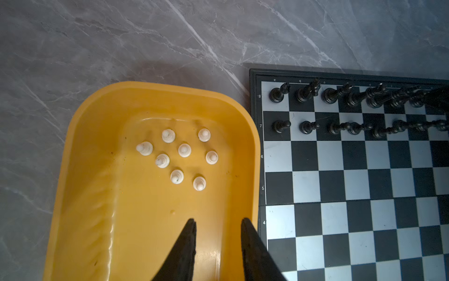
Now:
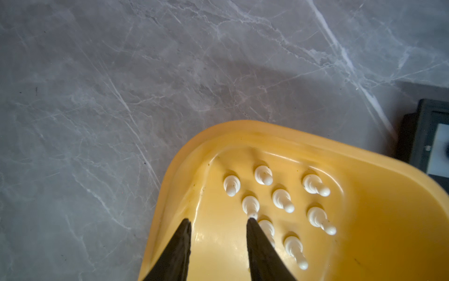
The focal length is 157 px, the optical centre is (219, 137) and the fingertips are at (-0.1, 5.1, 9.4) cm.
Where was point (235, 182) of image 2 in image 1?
[148, 146]
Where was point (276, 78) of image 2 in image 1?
[169, 68]
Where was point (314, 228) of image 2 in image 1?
[211, 165]
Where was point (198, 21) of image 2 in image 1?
[103, 34]
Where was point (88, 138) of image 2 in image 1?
[3, 139]
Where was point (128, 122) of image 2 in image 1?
[47, 117]
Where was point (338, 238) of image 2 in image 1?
[229, 169]
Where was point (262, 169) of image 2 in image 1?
[166, 131]
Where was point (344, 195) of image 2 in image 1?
[226, 138]
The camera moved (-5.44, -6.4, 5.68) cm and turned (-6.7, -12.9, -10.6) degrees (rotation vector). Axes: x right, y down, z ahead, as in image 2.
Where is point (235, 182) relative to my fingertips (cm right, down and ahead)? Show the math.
In image 1: (148, 146)
Lens distortion: small
With the camera's turn undone = (148, 146) rotated by (6.7, 12.9, 10.6) degrees = (188, 118)
Disparity in y = 118 − 182 = -64 px
Pixels from centre = 118 − 137 = -19 px
Depth = (focal length × move down − pixels from centre × move ahead) ÷ disparity = (157 × (-6.4) − (-19) × 5.68) ÷ (-64) = (-1004.8 − (-107.92)) ÷ (-64) = -896.88 ÷ (-64) = 14.0 cm
Right of the camera ≈ 1.4 cm
Down from the camera ≈ 3.7 cm
Offset = (right, down, depth) − fingertips = (1.4, 3.7, 14.0) − (-0.1, 5.1, 9.4) = (1.5, -1.4, 4.6) cm
Between the fingers? no
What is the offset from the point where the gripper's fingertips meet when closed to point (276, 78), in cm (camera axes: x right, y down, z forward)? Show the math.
In image 1: (169, 68)
Lens distortion: small
With the camera's turn undone = (169, 68) rotated by (6.7, 12.9, 10.6) degrees = (219, 43)
Disparity in x = 219 − 276 = -57 px
Pixels from centre = 219 − 219 = 0 px
Depth = (focal length × move right − pixels from centre × move ahead) ÷ disparity = (157 × (-5.44) − 0 × 5.68) ÷ (-57) = (-854.08 − 0) ÷ (-57) = -854.08 ÷ (-57) = 15.0 cm
Right of the camera ≈ 5.5 cm
Down from the camera ≈ -5.3 cm
Offset = (right, down, depth) − fingertips = (5.5, -5.3, 15.0) − (-0.1, 5.1, 9.4) = (5.6, -10.4, 5.6) cm
Between the fingers? no
